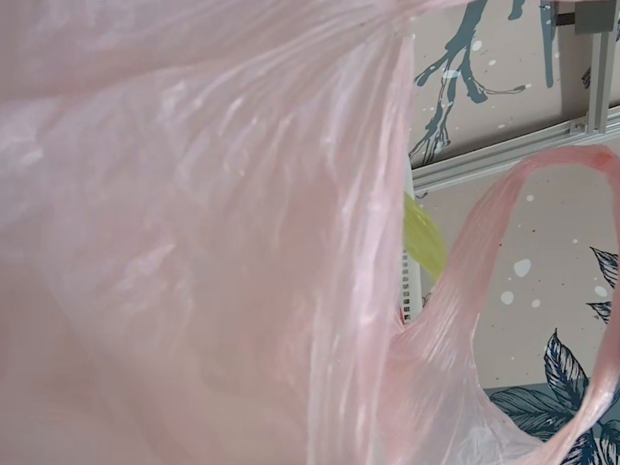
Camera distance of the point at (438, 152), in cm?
around 96.8 centimetres
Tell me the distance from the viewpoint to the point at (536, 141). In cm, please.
around 87.0 centimetres
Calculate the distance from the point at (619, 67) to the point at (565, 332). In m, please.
around 0.439 metres
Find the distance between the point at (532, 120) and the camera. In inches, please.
around 34.6 inches
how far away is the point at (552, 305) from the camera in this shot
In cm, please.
around 78.0 centimetres
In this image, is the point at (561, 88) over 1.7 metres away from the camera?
nope
